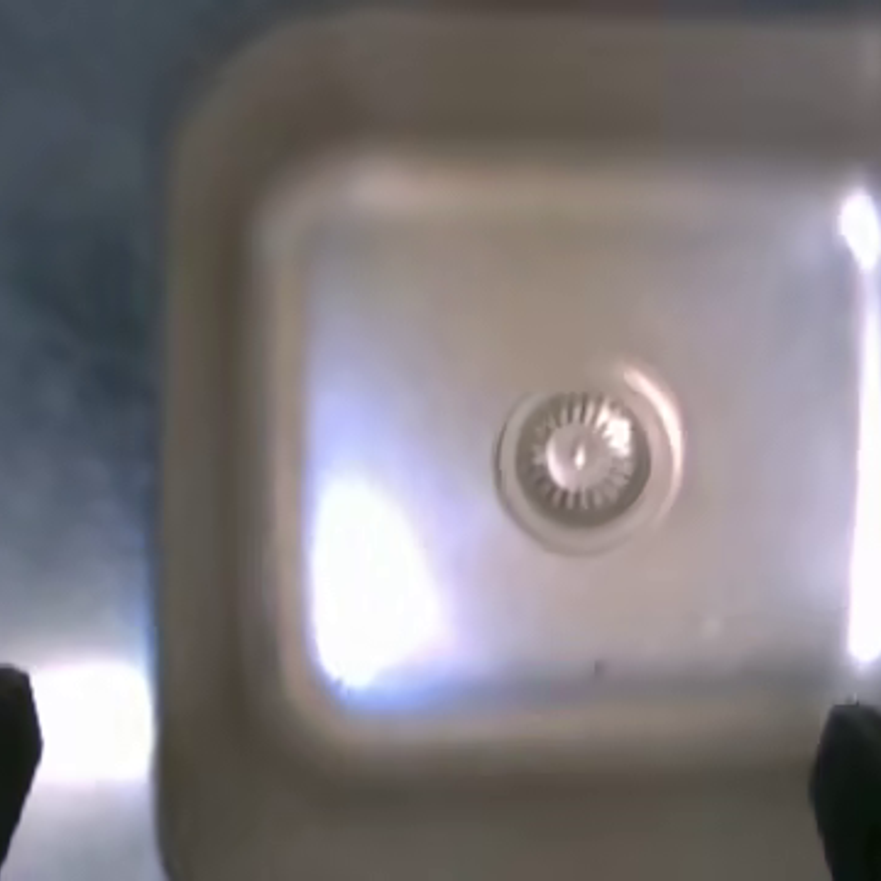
Fingertips to the round metal drain strainer near 588,458: how far?
Answer: 22.3 cm
How far is the rectangular stainless-steel sink basin near 378,319 from the end of the gripper fingers?
Answer: 22.2 cm
